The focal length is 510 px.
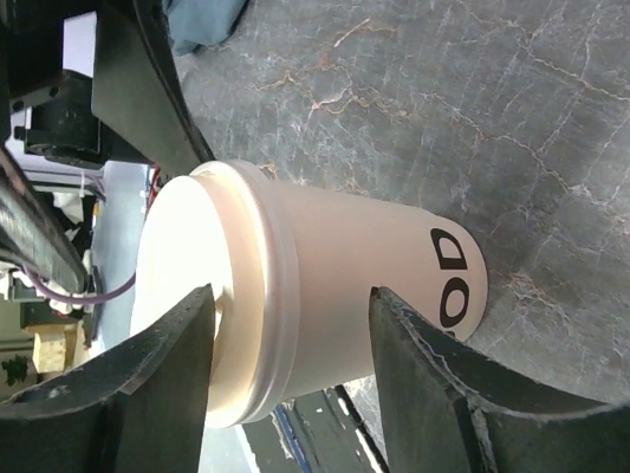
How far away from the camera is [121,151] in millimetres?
539

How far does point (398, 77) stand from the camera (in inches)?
10.28

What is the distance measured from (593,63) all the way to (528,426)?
0.17 metres

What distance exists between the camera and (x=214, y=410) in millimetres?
144

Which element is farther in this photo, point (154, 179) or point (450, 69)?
point (154, 179)

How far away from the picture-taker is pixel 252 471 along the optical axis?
37.1 cm

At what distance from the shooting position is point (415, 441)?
0.09 meters

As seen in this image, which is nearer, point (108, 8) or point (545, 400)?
point (545, 400)

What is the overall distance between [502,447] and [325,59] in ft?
0.97

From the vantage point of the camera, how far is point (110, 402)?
0.220 ft

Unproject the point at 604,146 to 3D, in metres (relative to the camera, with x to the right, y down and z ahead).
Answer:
(0.097, -0.030, 0.174)

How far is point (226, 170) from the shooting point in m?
0.16

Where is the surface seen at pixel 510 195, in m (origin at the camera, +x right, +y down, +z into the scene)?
(0.077, -0.016, 0.205)

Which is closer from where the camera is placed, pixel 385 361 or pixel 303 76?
pixel 385 361

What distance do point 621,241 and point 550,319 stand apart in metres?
0.04

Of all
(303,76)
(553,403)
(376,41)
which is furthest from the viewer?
(303,76)

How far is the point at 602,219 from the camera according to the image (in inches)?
6.85

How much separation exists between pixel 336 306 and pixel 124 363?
75 millimetres

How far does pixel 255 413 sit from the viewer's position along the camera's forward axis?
14.4 centimetres

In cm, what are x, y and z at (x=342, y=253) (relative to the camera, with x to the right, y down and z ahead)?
(0.8, 0.5, 15.7)

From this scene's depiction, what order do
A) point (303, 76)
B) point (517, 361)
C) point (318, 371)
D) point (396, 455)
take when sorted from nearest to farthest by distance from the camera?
point (396, 455), point (318, 371), point (517, 361), point (303, 76)

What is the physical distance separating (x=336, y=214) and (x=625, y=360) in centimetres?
10.4

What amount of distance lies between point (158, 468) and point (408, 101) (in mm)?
214
